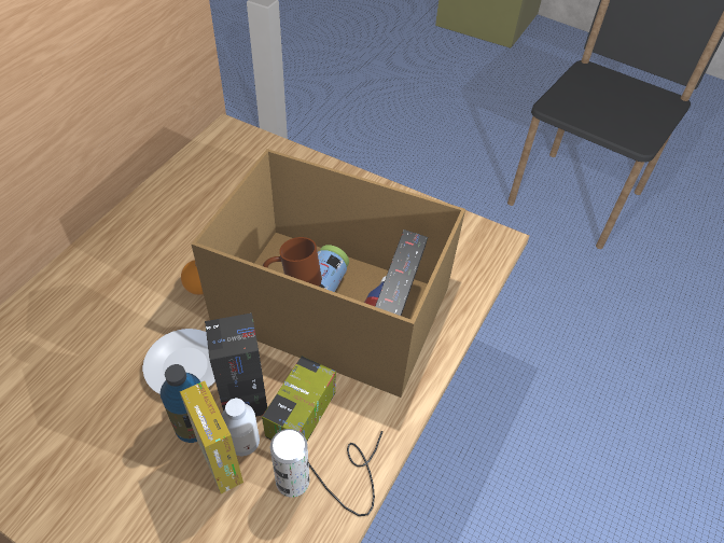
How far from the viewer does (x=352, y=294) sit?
1249mm

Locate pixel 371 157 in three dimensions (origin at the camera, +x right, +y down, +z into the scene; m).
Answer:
(0.039, -0.494, 2.814)

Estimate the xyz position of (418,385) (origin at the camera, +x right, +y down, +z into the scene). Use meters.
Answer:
(0.098, 0.198, 1.131)

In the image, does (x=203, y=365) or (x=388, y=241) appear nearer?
(x=203, y=365)

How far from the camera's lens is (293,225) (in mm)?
1306

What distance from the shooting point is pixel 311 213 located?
1.26 meters

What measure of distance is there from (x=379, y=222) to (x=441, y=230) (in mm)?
119

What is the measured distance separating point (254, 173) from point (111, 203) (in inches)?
16.03

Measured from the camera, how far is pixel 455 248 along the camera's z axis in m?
1.15

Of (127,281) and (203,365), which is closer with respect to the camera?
(203,365)

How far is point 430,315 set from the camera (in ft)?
3.69

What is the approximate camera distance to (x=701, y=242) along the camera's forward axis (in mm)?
2558

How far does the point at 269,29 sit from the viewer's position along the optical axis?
2378 mm

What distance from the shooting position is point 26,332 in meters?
1.17

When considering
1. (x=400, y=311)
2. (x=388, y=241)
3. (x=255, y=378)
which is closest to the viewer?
(x=255, y=378)

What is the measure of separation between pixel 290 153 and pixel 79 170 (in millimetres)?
478

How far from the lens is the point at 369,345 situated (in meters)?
1.03

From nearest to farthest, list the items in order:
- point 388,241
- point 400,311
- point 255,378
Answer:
point 255,378
point 400,311
point 388,241

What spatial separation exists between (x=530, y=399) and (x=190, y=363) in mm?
1298

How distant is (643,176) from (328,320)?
205.7 cm

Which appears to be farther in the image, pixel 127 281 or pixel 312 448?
pixel 127 281

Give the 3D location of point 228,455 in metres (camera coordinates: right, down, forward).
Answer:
(-0.190, 0.263, 0.915)

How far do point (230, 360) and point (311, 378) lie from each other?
0.545 ft
